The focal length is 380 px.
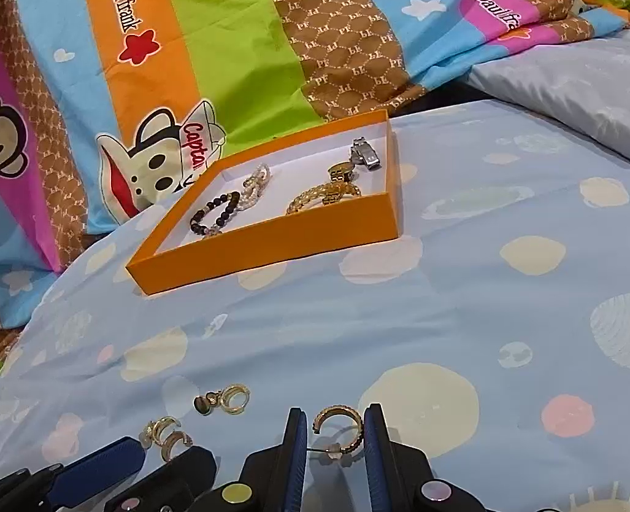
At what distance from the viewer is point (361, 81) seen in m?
0.47

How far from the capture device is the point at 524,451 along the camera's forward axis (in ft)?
0.33

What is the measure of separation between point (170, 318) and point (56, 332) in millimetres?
184

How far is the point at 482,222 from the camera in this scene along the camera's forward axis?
8.27 inches

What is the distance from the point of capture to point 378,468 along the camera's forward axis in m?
0.08

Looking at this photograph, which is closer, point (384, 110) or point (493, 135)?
point (493, 135)

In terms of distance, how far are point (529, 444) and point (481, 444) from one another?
0.02m

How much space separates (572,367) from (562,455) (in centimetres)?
3.7

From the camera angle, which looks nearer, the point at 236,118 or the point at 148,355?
the point at 148,355

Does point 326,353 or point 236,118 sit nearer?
point 326,353

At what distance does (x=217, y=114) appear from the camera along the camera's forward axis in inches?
20.30

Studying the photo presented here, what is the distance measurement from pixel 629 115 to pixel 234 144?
1.561ft

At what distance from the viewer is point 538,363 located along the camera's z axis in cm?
12.5

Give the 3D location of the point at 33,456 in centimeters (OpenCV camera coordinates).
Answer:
(-20.9, 13.0, 19.0)

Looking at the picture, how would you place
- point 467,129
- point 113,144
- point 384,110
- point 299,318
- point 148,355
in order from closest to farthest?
point 299,318 → point 148,355 → point 467,129 → point 384,110 → point 113,144

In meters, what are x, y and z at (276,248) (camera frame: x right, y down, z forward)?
(-0.025, -0.005, 0.246)

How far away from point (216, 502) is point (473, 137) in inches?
13.51

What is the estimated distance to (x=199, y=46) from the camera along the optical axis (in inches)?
19.87

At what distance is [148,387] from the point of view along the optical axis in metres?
0.20

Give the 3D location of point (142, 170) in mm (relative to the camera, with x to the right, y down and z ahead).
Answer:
(-252, -134, 513)

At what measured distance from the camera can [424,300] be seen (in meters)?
0.18

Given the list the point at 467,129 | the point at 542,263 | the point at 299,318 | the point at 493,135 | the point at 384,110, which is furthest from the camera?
the point at 384,110

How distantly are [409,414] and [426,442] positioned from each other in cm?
1.4
